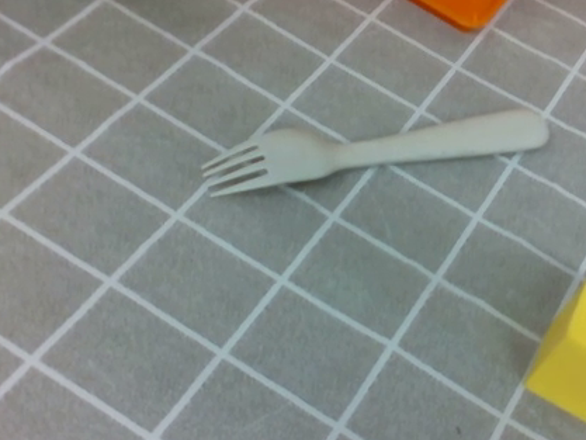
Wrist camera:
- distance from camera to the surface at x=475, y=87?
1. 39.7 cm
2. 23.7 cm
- 1. 39.7 cm
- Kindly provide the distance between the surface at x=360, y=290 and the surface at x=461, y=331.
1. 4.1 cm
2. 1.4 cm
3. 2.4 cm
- 1. 4.1 cm
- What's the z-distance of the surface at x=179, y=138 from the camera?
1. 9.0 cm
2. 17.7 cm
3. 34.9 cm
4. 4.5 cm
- 3. 34.9 cm
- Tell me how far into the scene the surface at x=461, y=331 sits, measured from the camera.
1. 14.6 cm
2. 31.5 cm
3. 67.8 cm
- 2. 31.5 cm
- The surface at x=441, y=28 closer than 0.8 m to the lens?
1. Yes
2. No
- 1. Yes
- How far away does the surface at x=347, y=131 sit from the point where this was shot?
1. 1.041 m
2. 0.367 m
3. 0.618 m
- 2. 0.367 m
